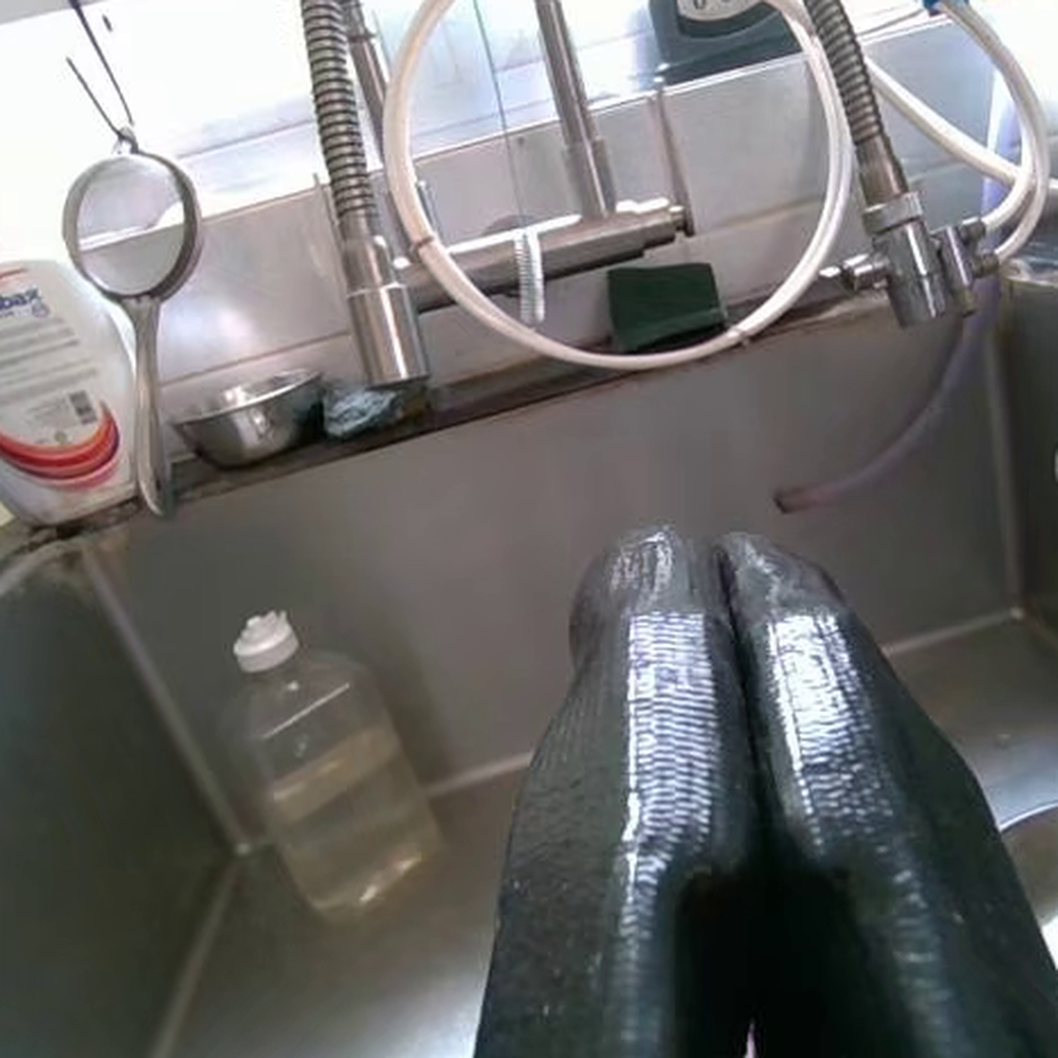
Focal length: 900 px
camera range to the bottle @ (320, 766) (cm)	47.4
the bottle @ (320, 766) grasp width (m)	0.075
